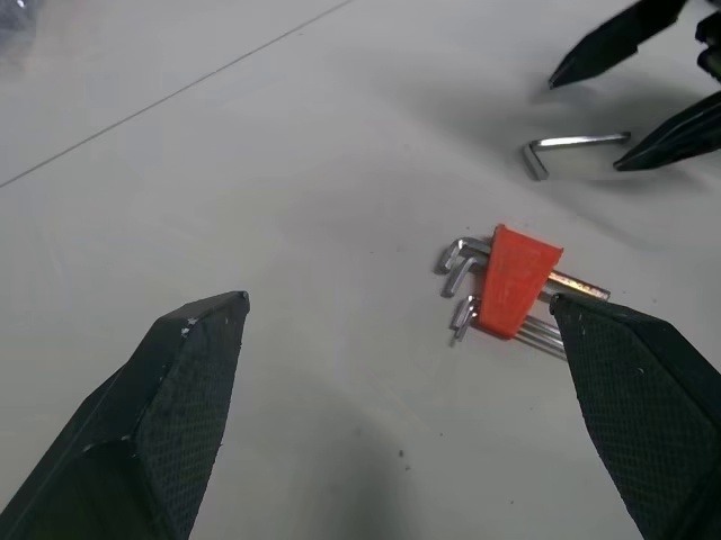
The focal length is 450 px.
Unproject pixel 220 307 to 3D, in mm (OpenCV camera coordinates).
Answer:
(-27, 7, 86)

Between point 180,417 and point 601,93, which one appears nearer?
point 180,417

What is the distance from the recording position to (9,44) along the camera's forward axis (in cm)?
27.1

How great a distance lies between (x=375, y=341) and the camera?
160 millimetres

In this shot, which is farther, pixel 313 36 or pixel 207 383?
pixel 313 36

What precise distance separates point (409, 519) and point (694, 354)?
89mm

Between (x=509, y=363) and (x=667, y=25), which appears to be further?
(x=667, y=25)

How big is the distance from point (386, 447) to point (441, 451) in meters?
0.02

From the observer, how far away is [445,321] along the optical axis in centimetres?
16.8

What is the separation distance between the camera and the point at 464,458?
13.5 centimetres

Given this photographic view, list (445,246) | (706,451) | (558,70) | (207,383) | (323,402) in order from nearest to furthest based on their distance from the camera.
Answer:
(706,451)
(207,383)
(323,402)
(445,246)
(558,70)

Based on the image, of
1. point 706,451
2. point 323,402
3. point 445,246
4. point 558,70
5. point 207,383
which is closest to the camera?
point 706,451

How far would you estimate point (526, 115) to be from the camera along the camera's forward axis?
0.832ft

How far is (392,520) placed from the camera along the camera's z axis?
0.406ft

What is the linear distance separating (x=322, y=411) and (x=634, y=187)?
19.1 cm

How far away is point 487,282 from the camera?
17.4 cm

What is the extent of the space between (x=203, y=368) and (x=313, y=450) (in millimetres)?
70

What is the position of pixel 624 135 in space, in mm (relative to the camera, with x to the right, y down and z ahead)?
(146, -76, 243)

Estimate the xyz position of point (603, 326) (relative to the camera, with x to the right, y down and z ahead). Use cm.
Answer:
(4.5, 1.0, 8.2)

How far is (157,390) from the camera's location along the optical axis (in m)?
0.06

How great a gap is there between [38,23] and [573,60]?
339mm

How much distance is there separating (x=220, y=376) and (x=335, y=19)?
1.020 feet

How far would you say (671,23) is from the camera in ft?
0.74
